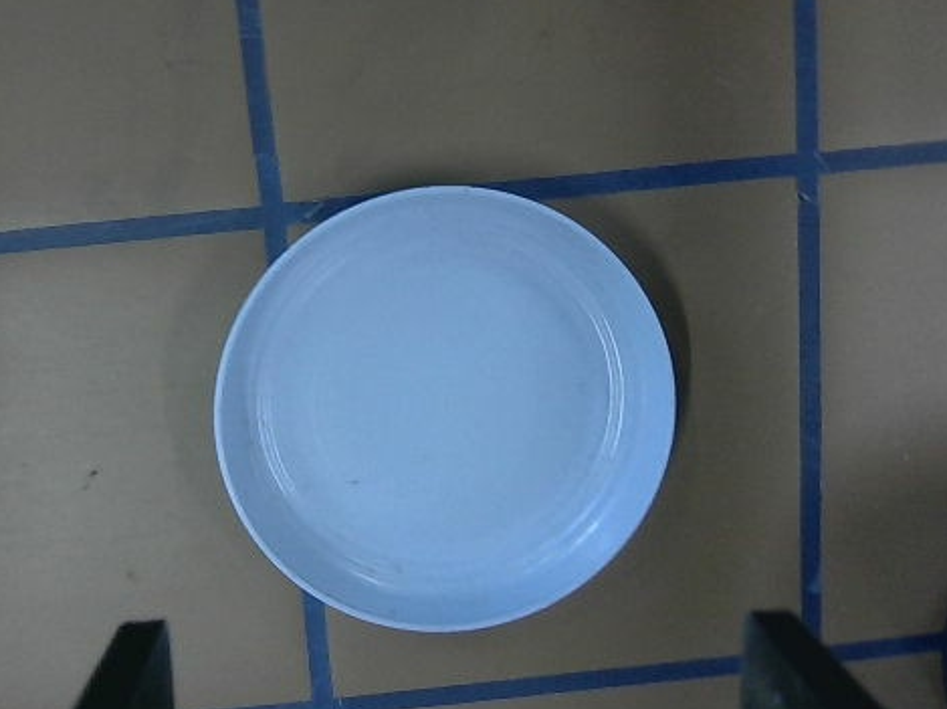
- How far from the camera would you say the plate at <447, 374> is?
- 42.6 cm.
